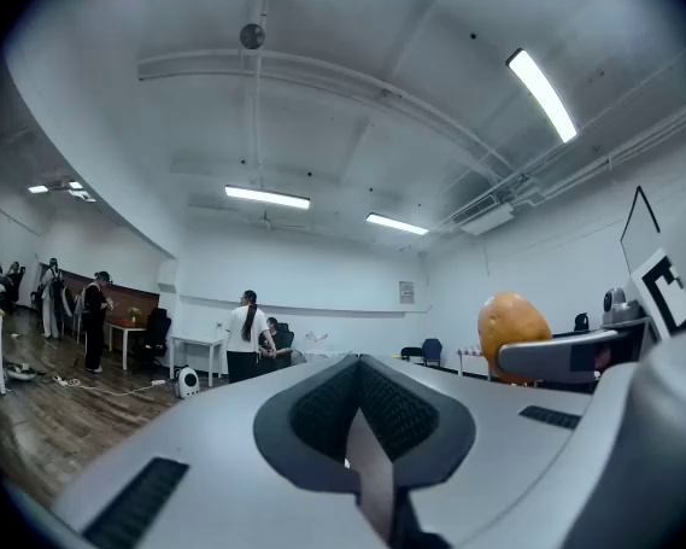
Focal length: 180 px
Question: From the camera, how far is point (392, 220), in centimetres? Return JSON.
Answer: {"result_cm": 305.9}

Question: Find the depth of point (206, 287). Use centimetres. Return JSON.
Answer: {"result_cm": 345.4}

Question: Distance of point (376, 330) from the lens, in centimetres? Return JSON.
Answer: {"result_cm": 439.4}

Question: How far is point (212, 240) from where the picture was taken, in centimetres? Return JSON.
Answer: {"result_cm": 367.6}

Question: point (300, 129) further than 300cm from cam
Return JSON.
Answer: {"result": false}

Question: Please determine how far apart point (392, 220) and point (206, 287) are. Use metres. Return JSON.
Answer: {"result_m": 4.003}

